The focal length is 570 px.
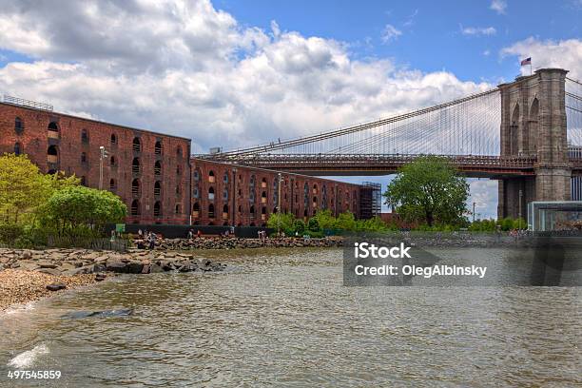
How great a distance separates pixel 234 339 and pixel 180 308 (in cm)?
547

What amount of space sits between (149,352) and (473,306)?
41.5ft

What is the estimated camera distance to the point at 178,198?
78.5 metres

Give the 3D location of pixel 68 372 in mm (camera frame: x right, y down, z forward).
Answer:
(-4410, 3541, 11242)

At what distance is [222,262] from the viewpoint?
1661 inches

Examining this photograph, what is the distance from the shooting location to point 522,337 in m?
15.3

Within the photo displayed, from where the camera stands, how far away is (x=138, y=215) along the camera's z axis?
236 feet

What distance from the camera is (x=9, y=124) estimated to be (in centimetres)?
5759

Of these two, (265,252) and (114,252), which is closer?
(114,252)

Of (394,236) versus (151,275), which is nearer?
(151,275)

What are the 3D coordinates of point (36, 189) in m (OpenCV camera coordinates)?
(-21.45, -0.36, 47.72)

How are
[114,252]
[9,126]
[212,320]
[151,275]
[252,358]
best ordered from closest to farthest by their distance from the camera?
[252,358]
[212,320]
[151,275]
[114,252]
[9,126]

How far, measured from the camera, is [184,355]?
42.6 ft

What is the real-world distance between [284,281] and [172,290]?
661 centimetres

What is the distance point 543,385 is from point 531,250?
6419 centimetres

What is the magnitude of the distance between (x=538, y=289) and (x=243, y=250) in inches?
1580

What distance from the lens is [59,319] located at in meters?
16.8

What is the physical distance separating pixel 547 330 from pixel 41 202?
138 feet

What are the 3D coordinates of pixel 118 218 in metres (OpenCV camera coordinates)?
(-14.92, 2.10, 48.94)

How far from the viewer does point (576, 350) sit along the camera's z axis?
13.7 meters

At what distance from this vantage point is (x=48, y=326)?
15617 mm

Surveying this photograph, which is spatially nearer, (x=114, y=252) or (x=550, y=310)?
(x=550, y=310)

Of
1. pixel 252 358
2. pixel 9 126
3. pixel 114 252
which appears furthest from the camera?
pixel 9 126
